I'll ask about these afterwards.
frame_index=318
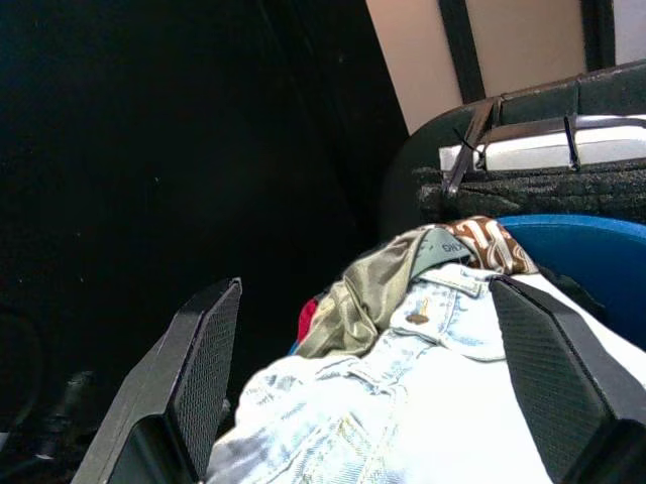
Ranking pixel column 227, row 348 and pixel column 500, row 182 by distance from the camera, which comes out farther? Pixel column 500, row 182
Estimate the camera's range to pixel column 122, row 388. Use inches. 3 in
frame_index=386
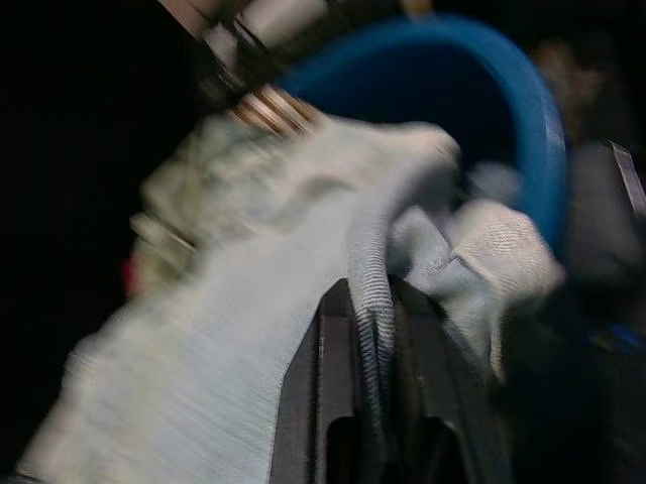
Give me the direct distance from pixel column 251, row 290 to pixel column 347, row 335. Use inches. 3 in
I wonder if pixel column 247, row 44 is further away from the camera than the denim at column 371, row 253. Yes
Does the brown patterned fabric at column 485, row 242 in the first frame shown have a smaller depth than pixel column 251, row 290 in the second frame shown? No
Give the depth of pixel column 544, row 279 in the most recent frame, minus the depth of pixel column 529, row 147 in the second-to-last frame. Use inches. -9 in
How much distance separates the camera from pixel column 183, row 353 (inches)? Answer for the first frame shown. 3 in
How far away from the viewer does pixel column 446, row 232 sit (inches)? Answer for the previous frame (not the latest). 13 in
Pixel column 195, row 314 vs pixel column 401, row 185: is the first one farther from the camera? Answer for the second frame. Yes
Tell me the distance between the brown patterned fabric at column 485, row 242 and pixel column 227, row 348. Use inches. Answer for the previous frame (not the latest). 11 in
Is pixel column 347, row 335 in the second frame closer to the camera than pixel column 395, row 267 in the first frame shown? Yes
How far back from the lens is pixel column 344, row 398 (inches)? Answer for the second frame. 3 in
